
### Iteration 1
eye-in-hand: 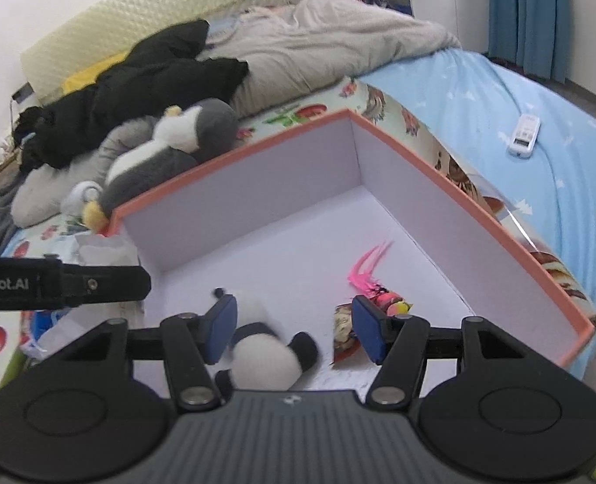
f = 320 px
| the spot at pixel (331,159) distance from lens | 39.9 cm. |

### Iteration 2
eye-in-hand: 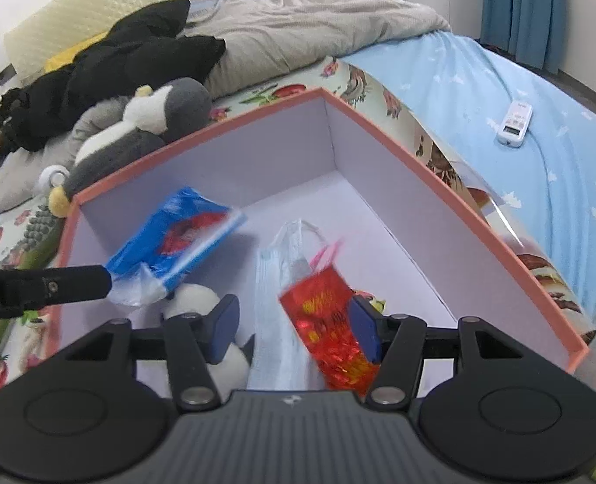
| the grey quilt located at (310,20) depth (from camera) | 67.0 cm. |
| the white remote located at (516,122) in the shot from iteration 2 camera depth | 39.0 cm. |
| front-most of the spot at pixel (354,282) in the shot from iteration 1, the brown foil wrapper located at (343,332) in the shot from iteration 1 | The brown foil wrapper located at (343,332) in the shot from iteration 1. |
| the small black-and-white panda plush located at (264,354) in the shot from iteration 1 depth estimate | 25.8 cm. |
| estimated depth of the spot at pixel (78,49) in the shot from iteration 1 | 132.3 cm. |
